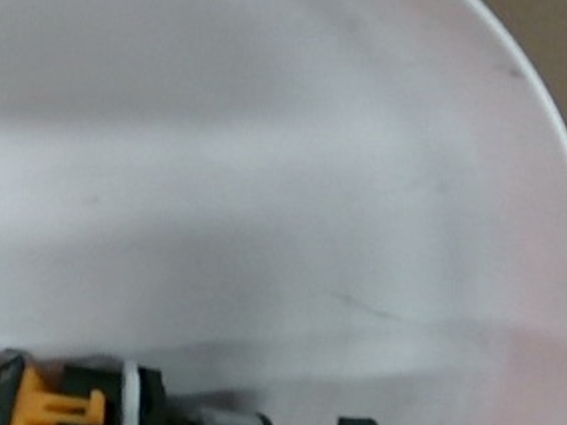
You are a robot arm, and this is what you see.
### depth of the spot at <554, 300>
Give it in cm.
About 15.4 centimeters.

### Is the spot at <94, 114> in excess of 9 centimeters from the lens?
Yes

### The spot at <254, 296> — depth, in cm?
Around 15.5 centimeters.

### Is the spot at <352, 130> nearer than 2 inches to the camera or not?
No

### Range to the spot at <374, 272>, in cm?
Approximately 15.9 centimeters.

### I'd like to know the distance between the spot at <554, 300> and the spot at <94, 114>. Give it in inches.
approx 3.6 inches

